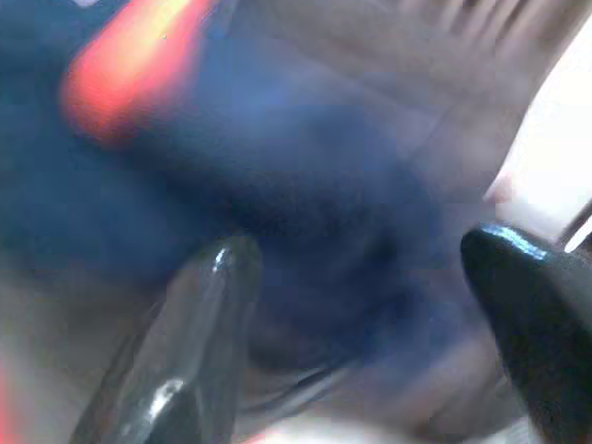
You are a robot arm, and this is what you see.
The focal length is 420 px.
* **lens-to-surface at <521, 246> distance (inches):** 2.9
* **sensor-to-surface at <540, 252> distance (inches):** 3.2
* **depth reading for the surface at <220, 243> (inches):** 3.1
* **camera range to the surface at <205, 276> (inches):** 2.7
